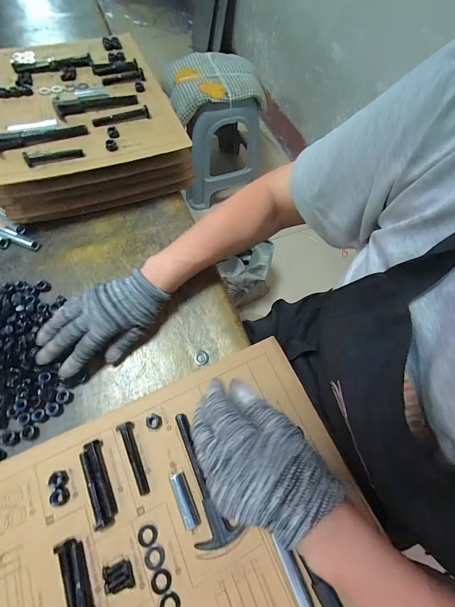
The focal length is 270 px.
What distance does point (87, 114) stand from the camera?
438 mm

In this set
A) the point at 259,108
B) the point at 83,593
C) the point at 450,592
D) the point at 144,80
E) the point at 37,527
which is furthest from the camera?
the point at 259,108

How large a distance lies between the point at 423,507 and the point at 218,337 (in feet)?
0.864

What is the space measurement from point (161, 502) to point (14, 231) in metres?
0.445

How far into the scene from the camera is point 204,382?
0.340 metres

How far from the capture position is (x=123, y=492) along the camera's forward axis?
11.64 inches

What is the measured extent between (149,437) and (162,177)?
1.275 feet

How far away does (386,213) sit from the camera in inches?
9.00

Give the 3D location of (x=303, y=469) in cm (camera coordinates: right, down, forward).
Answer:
(5.5, 12.0, 19.8)

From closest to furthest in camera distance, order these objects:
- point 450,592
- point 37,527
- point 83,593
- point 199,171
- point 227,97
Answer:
1. point 450,592
2. point 83,593
3. point 37,527
4. point 227,97
5. point 199,171

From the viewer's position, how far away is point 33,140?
0.401 m

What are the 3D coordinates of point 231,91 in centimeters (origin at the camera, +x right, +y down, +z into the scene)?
(1.5, -86.0, 111.0)

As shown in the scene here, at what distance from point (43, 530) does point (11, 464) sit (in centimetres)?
7.8

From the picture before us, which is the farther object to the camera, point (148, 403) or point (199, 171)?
point (199, 171)

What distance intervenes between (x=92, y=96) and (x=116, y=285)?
34.7 centimetres

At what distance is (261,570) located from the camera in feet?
0.889

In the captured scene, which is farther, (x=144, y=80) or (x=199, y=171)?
(x=199, y=171)

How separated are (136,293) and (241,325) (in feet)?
0.490

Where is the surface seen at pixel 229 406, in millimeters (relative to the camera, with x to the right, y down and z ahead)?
(1, 85, 227)

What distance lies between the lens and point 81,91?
0.472 meters

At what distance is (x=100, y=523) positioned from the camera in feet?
0.891

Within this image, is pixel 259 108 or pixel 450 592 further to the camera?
pixel 259 108

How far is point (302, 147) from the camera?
1.653 meters
